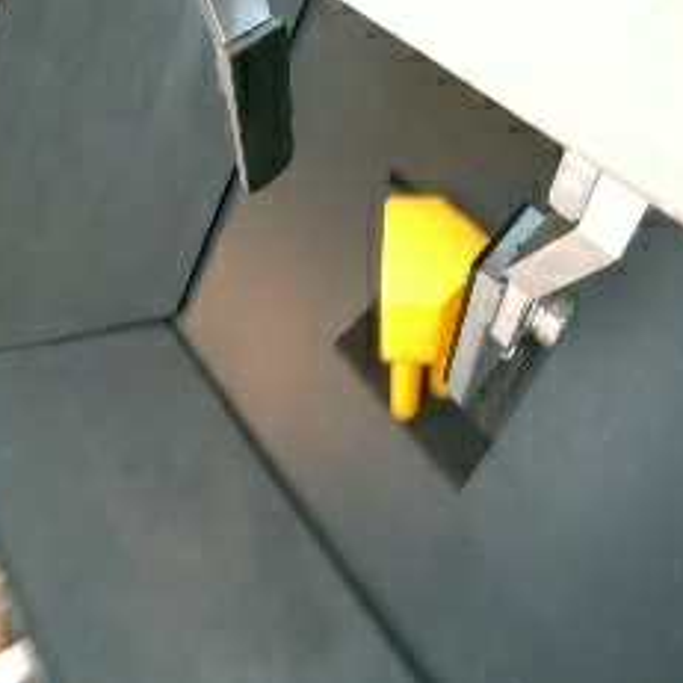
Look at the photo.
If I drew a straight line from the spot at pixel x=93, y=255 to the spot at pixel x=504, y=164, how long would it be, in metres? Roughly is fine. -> Best guess: 0.37m.
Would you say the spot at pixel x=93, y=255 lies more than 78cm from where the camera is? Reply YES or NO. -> NO.
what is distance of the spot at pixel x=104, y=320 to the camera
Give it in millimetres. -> Depth: 461mm.
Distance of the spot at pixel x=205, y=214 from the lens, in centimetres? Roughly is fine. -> Around 43cm.
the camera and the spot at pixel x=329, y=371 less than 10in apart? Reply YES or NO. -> NO.
